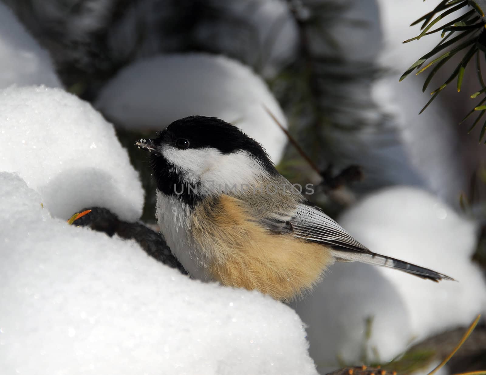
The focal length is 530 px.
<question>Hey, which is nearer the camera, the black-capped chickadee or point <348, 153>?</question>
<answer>In the comparison between the black-capped chickadee and point <348, 153>, the closer to the camera is the black-capped chickadee.</answer>
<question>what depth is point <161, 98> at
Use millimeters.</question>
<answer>From the viewpoint of this photo, point <161, 98> is 212mm away.</answer>
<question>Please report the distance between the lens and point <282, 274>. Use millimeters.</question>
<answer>Relative to the camera, point <282, 274> sits at a depth of 182mm.</answer>
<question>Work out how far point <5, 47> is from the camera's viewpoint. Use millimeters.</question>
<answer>The distance between the lens and point <5, 47> is 192mm.</answer>
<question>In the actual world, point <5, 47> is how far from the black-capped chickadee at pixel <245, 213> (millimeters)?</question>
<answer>The distance from point <5, 47> to the black-capped chickadee at pixel <245, 213> is 106mm.</answer>
